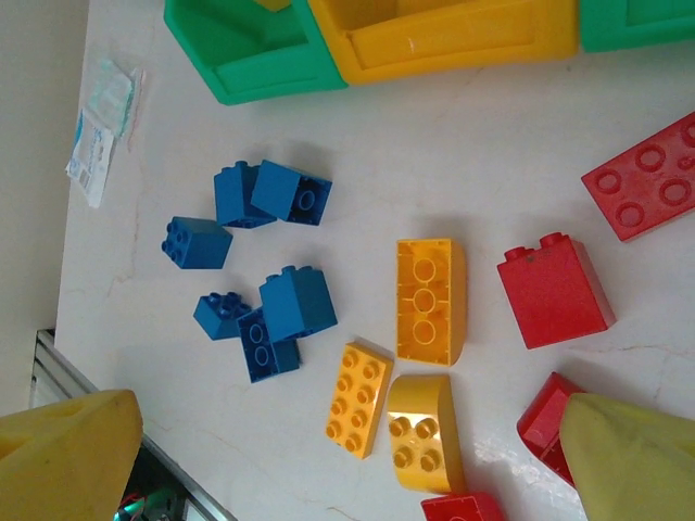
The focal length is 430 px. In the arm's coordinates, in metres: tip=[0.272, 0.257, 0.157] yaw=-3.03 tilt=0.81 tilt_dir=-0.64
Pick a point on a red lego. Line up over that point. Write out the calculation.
Red lego: at (643, 189)
Spot straight below the gripper: (529, 342)
Error right in the picture ≈ 0.049 m
Error up in the picture ≈ 0.066 m
Picture right, in the arm's axes = (cos(yaw), sin(yaw)) = (cos(-3.03), sin(-3.03)) = (-0.994, -0.111)
Picture up, in the arm's axes = (-sin(yaw), cos(yaw)) = (0.111, -0.994)
Move = error right × picture right + error up × picture up = 0.049 × (-0.994, -0.111) + 0.066 × (0.111, -0.994) = (-0.041, -0.071) m
New position = tip + move = (0.272, 0.257) + (-0.041, -0.071) = (0.231, 0.186) m
Distance to move = √((-0.041)² + (-0.071)²) = 0.082 m
Lined up to begin with (within 0.02 m)? 0.082 ≥ 0.02, so no
